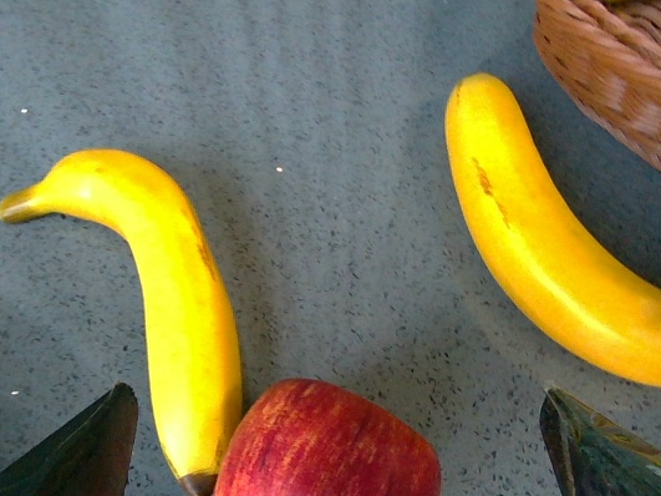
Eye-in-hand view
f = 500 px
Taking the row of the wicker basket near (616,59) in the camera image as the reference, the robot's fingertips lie below it.
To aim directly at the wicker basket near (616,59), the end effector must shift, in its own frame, up.
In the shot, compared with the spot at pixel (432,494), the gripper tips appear higher.
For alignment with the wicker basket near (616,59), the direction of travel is right.
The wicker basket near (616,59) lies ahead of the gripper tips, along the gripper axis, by 16.8 centimeters.
